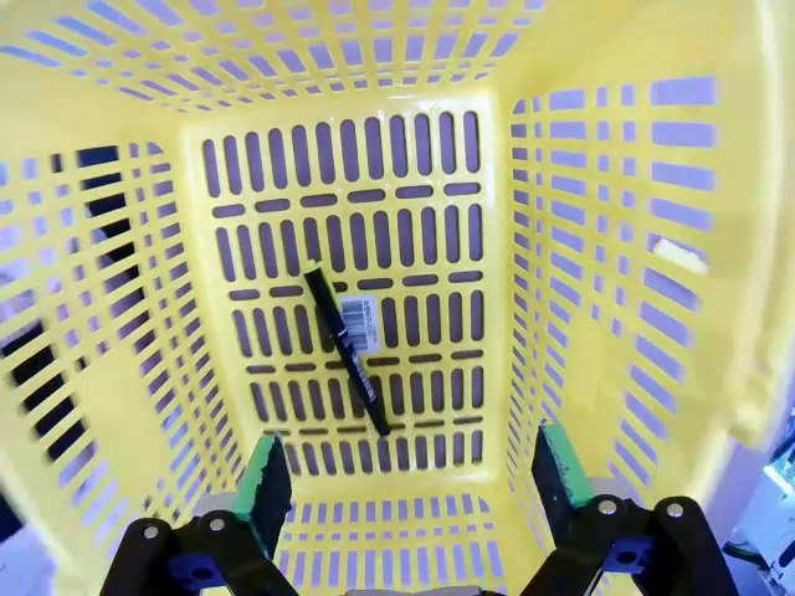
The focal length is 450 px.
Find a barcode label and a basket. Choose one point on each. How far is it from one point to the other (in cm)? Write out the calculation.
Barcode label: at (360, 309), depth ≈ 27.7 cm
Basket: at (548, 186), depth ≈ 19.6 cm
Difference across the image ≈ 10.9 cm
Depth difference = 27.7 - 19.6 = 8.1 cm
Straight-line distance = √(difference across the image² + depth difference²) = √(10.9² + 8.1²) = 13.6 cm
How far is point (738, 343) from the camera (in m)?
0.095
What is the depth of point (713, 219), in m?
0.099
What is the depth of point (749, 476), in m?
0.362
